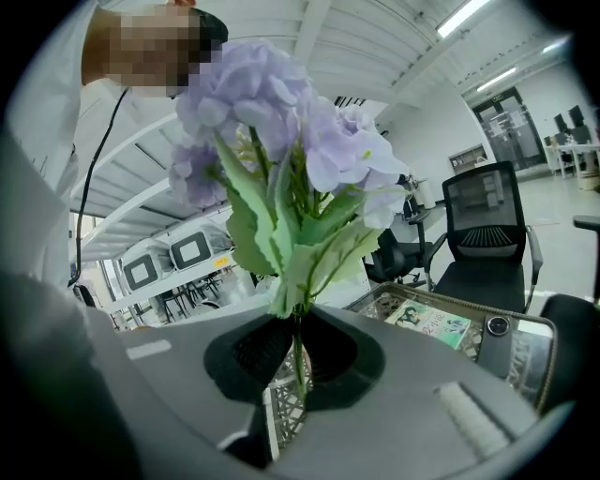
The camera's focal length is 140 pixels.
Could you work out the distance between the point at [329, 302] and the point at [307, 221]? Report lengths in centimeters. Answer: 67.2 cm
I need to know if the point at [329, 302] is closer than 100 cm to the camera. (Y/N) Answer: Y
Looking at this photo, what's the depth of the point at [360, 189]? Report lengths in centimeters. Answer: 8.0 cm
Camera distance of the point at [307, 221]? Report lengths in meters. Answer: 0.083 m
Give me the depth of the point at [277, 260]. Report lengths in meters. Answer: 0.079 m
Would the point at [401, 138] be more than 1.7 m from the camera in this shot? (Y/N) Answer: Y
